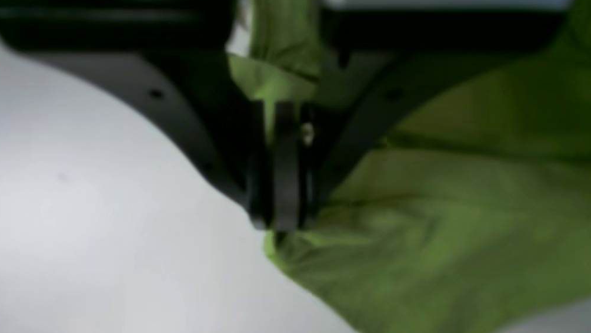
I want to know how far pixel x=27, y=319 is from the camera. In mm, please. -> 151 mm
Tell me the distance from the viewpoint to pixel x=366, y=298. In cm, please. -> 16.0 cm
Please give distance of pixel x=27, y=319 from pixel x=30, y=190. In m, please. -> 0.066 m
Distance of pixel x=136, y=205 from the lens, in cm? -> 16.2 cm
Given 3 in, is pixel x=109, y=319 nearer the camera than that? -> No
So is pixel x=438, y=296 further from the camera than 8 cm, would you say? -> Yes
